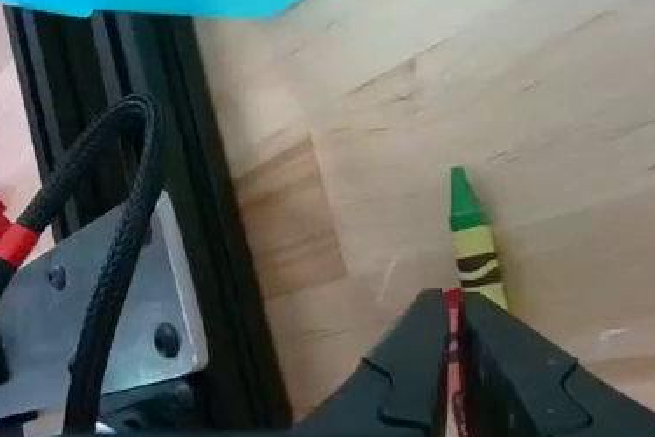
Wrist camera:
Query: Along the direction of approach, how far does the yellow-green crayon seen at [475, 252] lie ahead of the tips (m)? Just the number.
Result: 0.011
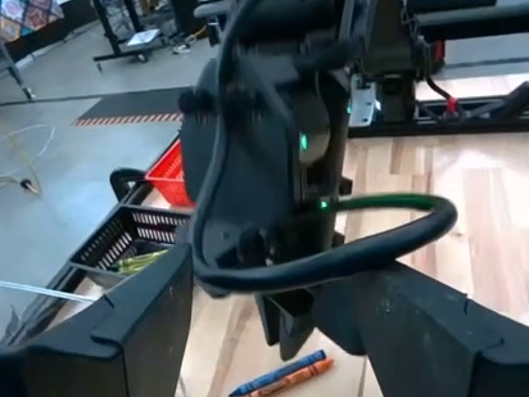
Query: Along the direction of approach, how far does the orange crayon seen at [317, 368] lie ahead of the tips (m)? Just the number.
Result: 0.190
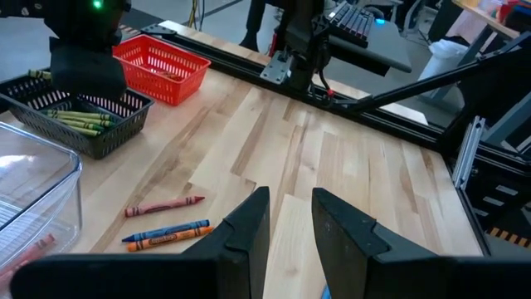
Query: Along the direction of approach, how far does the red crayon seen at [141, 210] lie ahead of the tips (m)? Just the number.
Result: 0.170
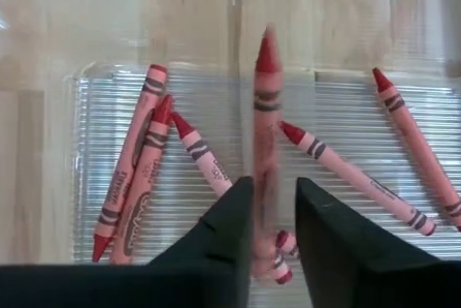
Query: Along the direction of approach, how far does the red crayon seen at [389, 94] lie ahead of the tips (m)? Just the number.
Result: 0.070
